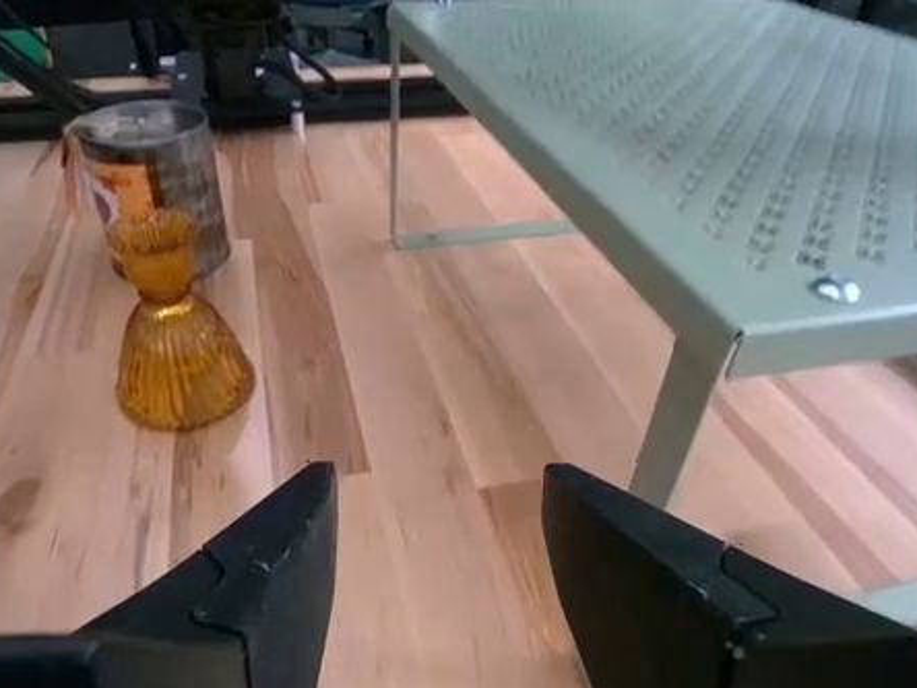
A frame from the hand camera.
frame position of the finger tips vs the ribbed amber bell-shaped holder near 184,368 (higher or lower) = lower
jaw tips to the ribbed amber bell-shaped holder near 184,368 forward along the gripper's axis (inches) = 8.0
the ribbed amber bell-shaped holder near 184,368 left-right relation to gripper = left
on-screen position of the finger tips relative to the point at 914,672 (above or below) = above
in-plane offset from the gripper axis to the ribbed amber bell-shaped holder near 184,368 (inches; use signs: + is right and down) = -4.3, 2.1
